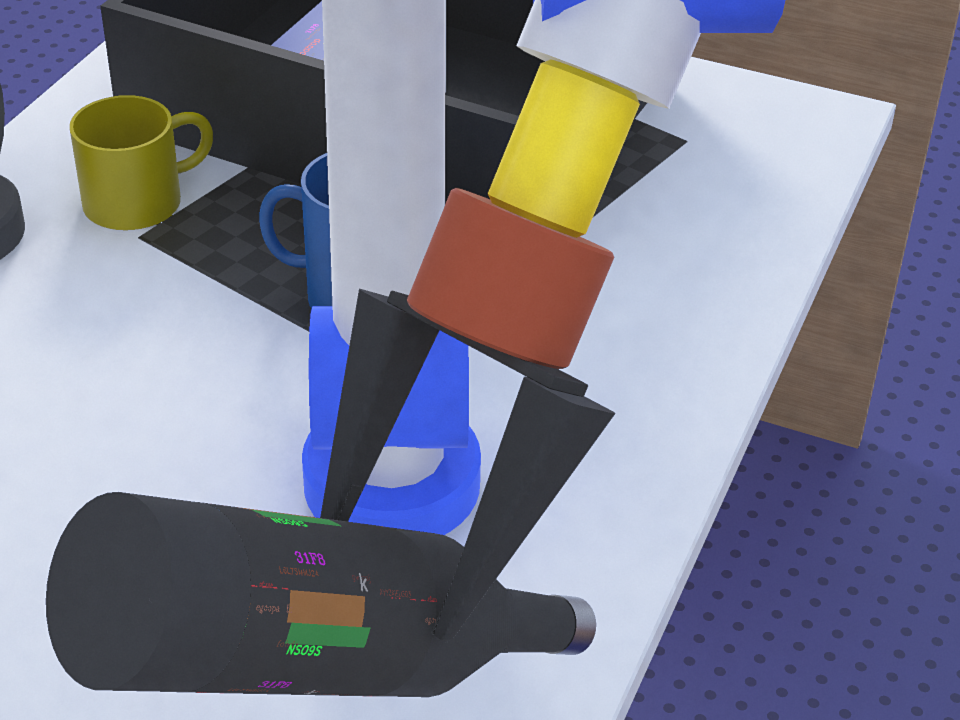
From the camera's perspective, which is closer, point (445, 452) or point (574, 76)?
point (574, 76)

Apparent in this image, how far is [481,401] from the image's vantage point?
1.252 m

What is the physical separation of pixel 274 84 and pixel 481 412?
1.142 ft

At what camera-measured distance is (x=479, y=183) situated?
53.61 inches

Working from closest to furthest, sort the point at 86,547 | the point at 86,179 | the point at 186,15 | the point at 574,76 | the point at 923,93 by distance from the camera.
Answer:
the point at 86,547
the point at 574,76
the point at 86,179
the point at 186,15
the point at 923,93

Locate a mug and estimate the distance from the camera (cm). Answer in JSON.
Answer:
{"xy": [132, 172], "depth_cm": 136.3}

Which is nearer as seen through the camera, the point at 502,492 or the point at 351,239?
the point at 502,492

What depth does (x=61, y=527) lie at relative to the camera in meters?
1.150

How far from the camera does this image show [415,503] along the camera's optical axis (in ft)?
3.689

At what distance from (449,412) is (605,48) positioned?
413mm

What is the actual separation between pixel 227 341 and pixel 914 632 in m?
1.017

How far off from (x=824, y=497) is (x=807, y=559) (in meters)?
0.110

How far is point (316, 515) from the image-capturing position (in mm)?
1153

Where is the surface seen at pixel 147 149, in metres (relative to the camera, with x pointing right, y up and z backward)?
(-0.263, 0.167, -1.357)

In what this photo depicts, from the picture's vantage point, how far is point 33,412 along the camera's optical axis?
4.049 feet

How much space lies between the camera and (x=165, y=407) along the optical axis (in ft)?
4.071

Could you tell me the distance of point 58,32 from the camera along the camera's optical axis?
2.939 meters

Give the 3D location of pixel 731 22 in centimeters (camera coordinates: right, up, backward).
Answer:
(10.6, 14.3, -72.5)
